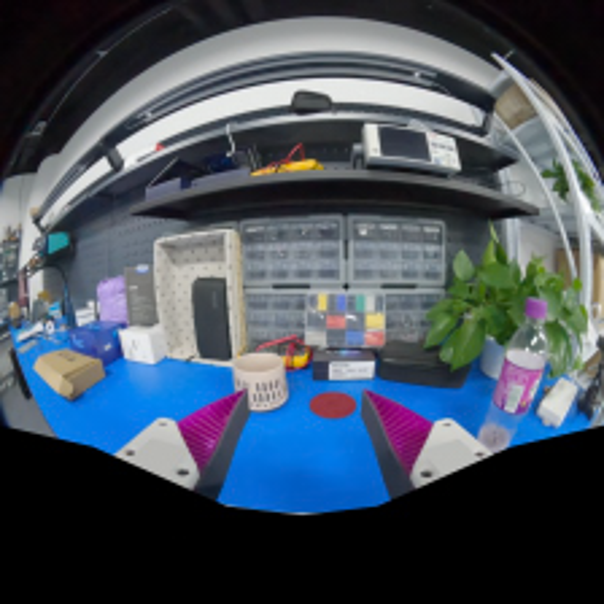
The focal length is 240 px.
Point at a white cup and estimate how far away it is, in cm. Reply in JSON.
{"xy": [262, 381], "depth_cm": 37.2}
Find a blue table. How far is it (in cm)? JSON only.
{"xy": [284, 465], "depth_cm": 26.6}
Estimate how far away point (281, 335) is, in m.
0.651
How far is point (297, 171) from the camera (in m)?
0.433
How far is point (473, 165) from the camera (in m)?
0.600
